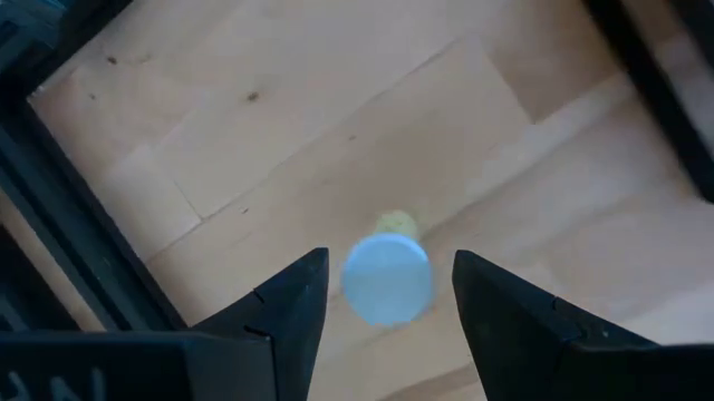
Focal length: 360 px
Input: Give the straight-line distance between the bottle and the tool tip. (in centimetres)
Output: 0.8 centimetres.
